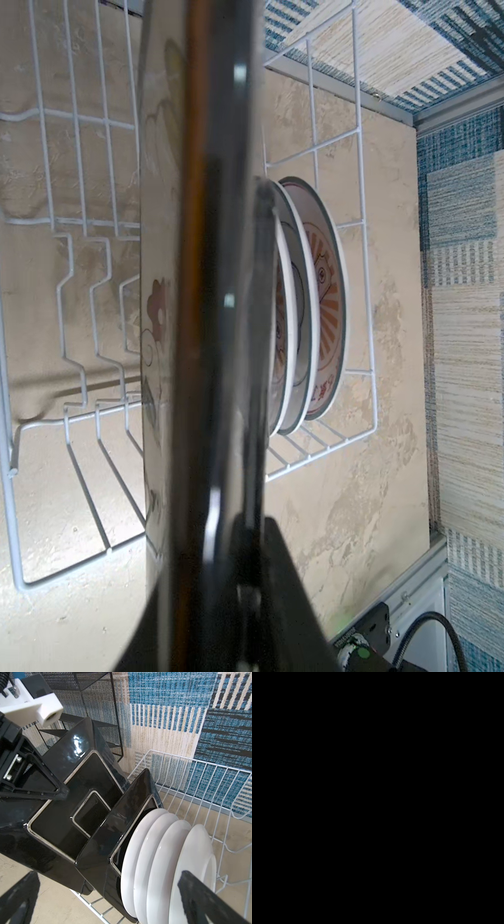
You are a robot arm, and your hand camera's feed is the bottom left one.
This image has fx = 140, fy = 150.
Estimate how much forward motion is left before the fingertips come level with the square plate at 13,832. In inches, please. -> 3.0 inches
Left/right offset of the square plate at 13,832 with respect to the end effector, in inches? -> left: 4.7 inches
